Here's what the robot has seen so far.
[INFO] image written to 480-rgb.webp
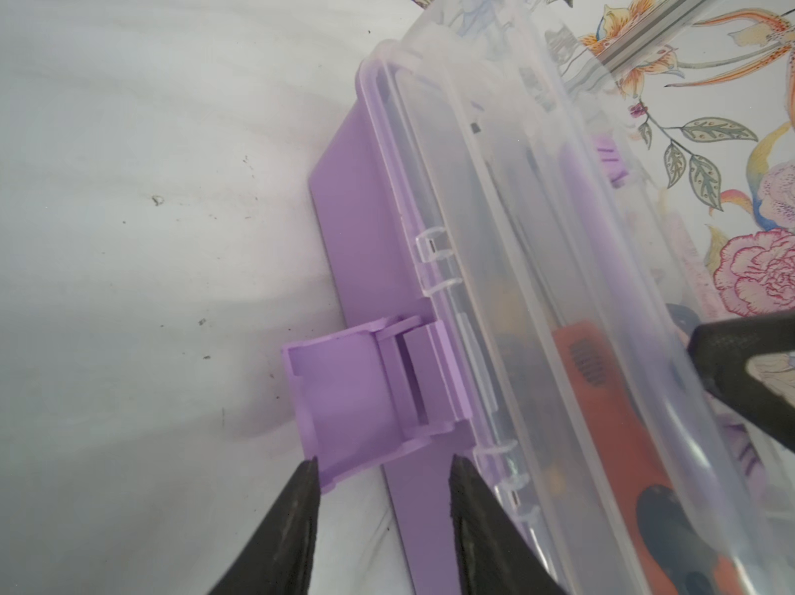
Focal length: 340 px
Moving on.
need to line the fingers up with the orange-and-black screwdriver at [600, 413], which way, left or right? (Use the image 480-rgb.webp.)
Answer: right
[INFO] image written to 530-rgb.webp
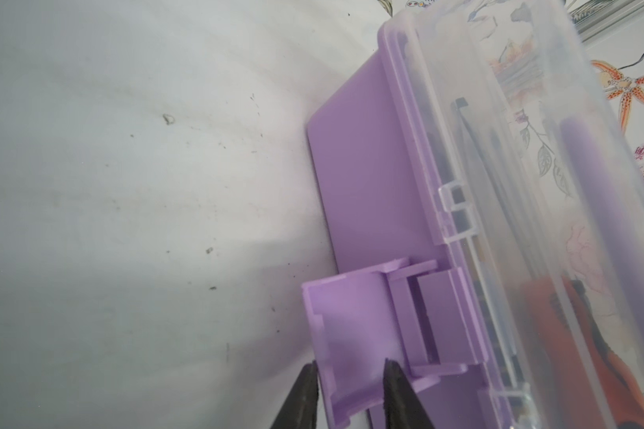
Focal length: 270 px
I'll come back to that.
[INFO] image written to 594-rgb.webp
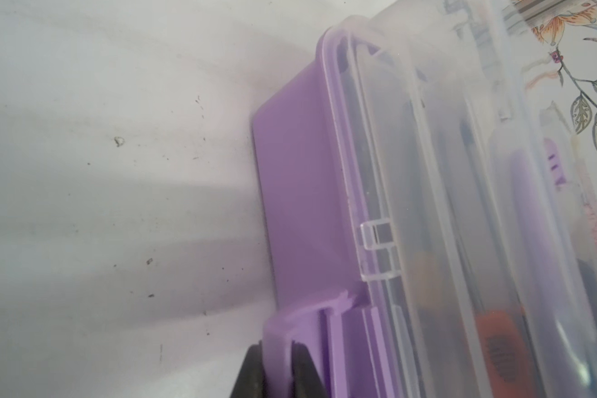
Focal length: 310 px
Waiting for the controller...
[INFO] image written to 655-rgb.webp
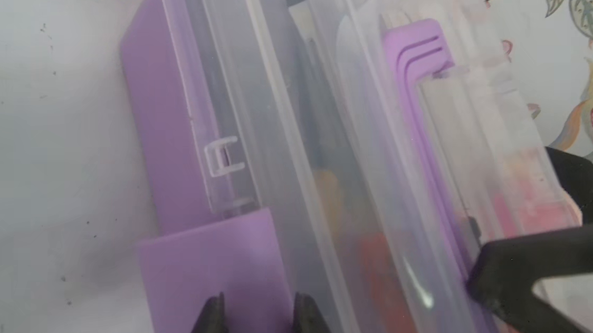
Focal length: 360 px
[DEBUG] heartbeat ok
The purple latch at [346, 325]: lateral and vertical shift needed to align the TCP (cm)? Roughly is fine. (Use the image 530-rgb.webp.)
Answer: 0 to the left, 1 up
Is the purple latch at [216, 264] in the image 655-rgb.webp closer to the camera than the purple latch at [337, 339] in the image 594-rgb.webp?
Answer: yes
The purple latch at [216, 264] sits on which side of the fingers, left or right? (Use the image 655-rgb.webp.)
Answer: left
